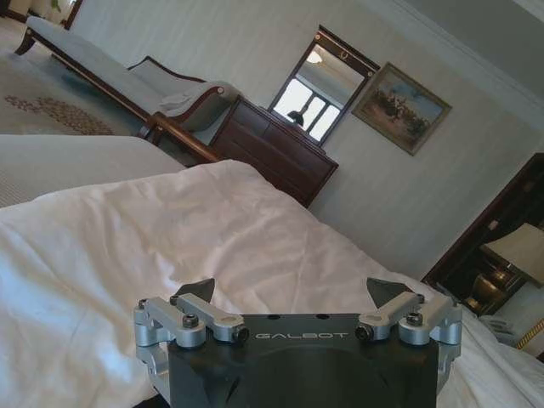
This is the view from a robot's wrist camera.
**Question:** between the spot at pixel (468, 198) and the spot at pixel (76, 150) which is further from camera
Answer in a sentence.
**Answer:** As for the spot at pixel (468, 198) and the spot at pixel (76, 150), the farther away is the spot at pixel (468, 198).

**Question:** Guess how far the spot at pixel (72, 212) is from the lens. Answer in a sentence.
**Answer:** In this image, the depth of the spot at pixel (72, 212) is roughly 0.49 metres.

**Question:** Please report the distance between the lens and the spot at pixel (241, 133). Answer in a sentence.
**Answer:** The distance between the lens and the spot at pixel (241, 133) is 3.16 metres.

**Question:** Can you tell how far the spot at pixel (291, 225) is from the camera? Answer in a sentence.
**Answer:** The picture puts the spot at pixel (291, 225) at a depth of 1.23 metres.

**Question:** Tell me the distance from the viewpoint to the spot at pixel (378, 42). Answer in a sentence.
**Answer:** The estimated depth of the spot at pixel (378, 42) from the camera is 3.29 metres.

